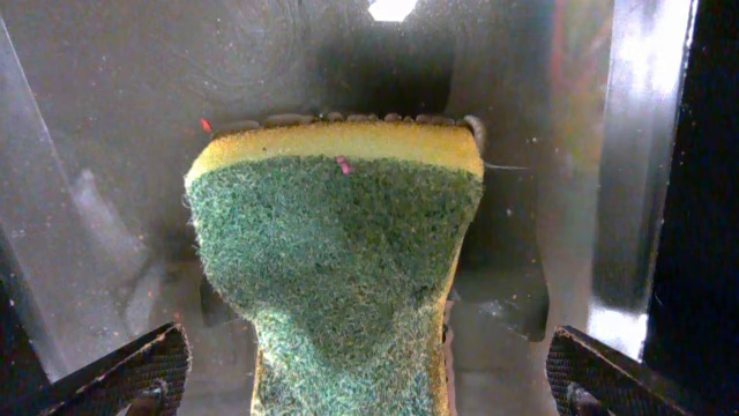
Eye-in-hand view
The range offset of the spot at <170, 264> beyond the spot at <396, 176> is 1.2in.
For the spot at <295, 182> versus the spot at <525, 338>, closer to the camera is the spot at <295, 182>.
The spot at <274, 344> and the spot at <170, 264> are 1.5in apart.
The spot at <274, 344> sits 3.5in from the camera.
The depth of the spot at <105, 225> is 3.8in.
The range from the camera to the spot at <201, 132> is 3.5in.
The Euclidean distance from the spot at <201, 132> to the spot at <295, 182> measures 1.3in.
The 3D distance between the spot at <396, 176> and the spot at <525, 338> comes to 2.7in.
